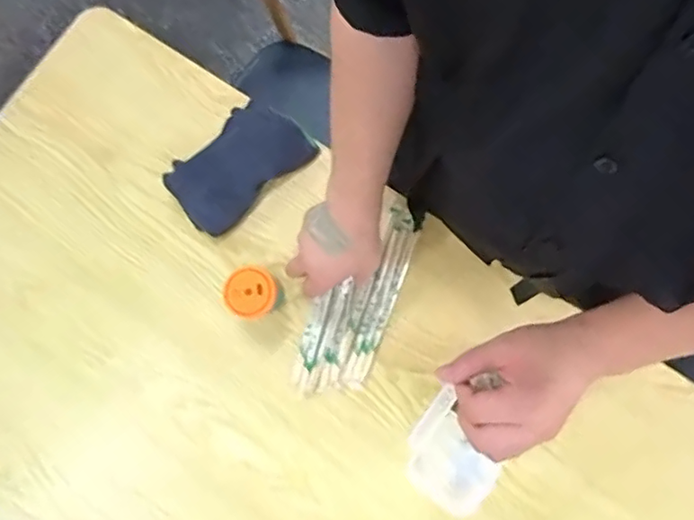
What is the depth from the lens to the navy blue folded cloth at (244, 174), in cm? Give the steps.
Edge pixels: (186, 214), (294, 122)
Physical size parallel to the image plane: about 18.1 cm
Size in pixels = sqrt((294 - 186)^2 + (214 - 122)^2) = 142 px
Focal length: about 580 px
Distance = focal length * physical size / size in pixels = 580 * 18.1 / 142 = 73.9 cm
